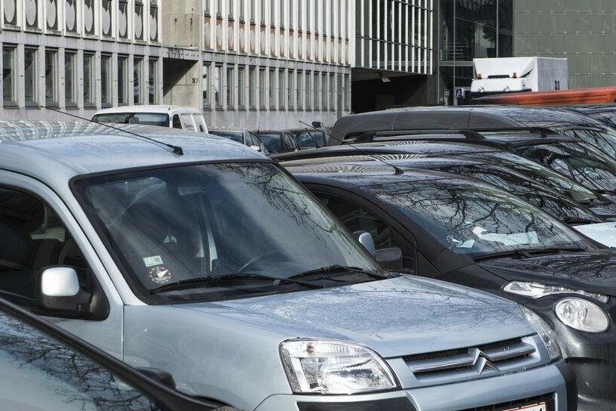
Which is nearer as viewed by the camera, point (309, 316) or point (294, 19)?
point (309, 316)

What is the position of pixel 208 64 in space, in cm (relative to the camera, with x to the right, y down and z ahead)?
(-360, -510, 6523)

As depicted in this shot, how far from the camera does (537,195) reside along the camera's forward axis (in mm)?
12425

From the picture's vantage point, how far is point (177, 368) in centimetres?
710

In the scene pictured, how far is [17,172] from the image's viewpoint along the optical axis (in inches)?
304

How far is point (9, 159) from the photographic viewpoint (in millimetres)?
7769

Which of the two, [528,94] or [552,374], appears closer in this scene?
[552,374]

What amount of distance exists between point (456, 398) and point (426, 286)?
1115 mm

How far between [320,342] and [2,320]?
2.04 metres

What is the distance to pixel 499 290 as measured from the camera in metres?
9.72

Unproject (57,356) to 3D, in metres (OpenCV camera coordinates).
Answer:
(-0.70, 0.42, 5.00)

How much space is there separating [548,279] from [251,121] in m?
61.5

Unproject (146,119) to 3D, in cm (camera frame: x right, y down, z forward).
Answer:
(-293, -155, 3266)

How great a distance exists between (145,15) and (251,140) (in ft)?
93.0

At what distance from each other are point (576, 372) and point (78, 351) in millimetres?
4977

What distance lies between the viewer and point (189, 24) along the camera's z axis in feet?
210

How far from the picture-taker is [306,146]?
43.4m

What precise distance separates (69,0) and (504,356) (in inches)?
1852

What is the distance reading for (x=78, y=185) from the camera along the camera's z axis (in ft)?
25.1

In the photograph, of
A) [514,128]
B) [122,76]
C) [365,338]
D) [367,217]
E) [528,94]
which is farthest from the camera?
[122,76]

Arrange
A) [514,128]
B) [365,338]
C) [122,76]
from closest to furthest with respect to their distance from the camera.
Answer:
[365,338] < [514,128] < [122,76]

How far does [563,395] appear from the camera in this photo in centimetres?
762

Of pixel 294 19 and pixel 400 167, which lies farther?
pixel 294 19
